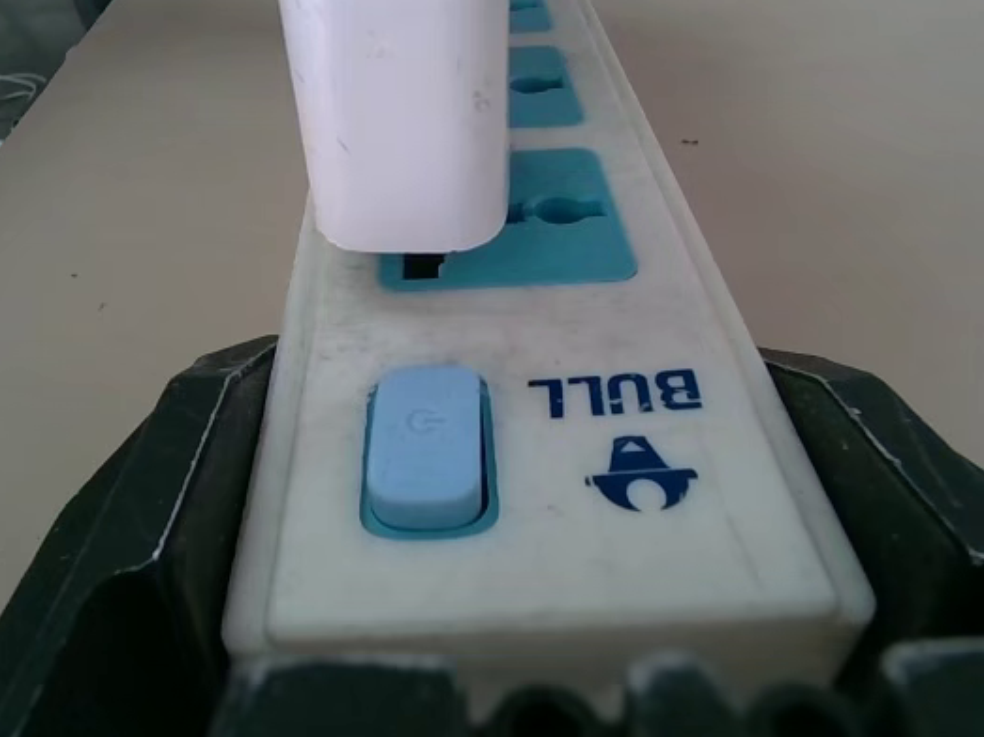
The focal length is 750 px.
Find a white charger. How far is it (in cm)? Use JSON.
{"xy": [394, 51], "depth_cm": 6.9}
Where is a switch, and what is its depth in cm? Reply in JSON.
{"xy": [420, 444], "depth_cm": 7.0}
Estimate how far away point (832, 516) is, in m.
0.07
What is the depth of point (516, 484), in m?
0.07
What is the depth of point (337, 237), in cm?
8.2
